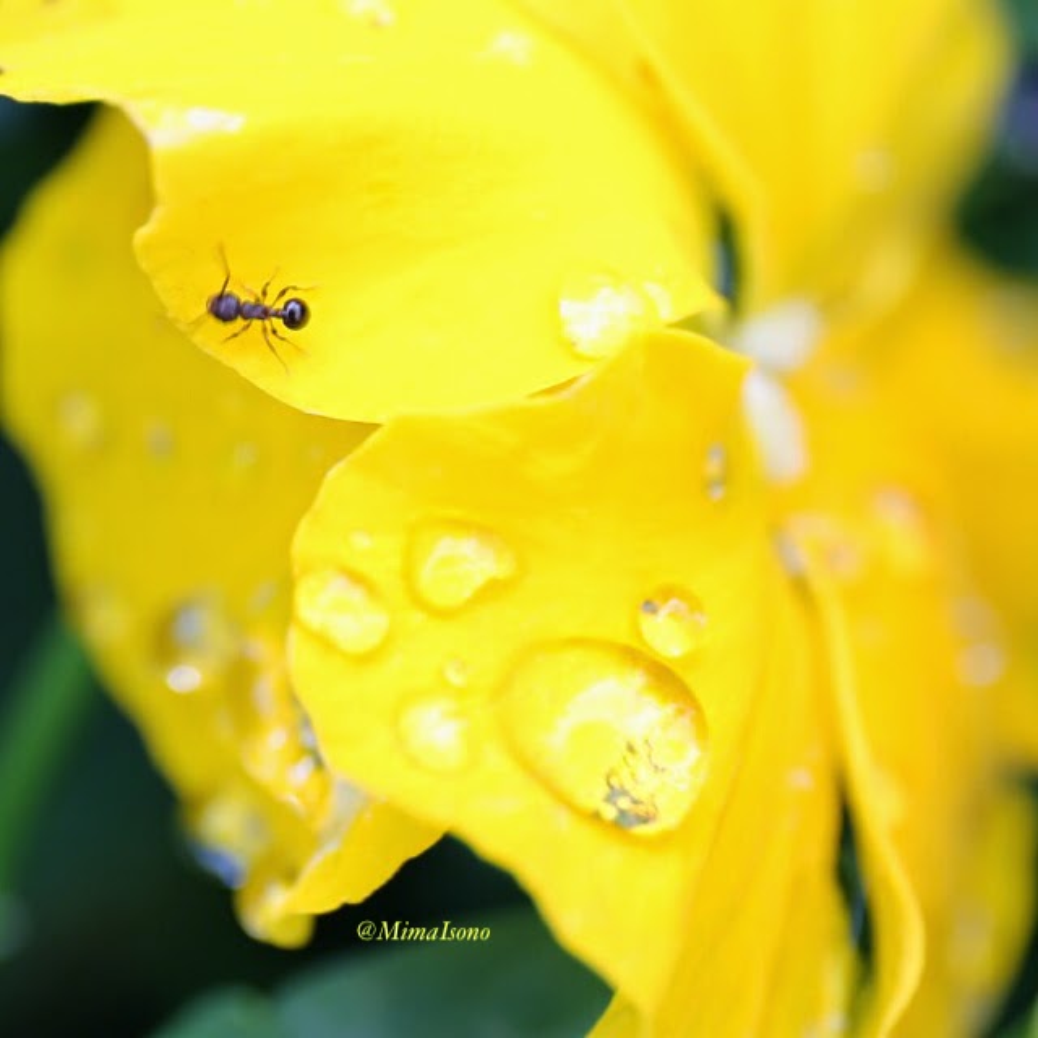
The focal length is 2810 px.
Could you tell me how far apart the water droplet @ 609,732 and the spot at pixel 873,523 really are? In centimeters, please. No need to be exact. ~3 centimetres
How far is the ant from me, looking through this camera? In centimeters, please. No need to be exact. About 8 centimetres from the camera.
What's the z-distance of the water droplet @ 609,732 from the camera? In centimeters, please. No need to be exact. The depth is 8 centimetres.
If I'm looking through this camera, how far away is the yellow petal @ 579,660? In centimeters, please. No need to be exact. About 8 centimetres.
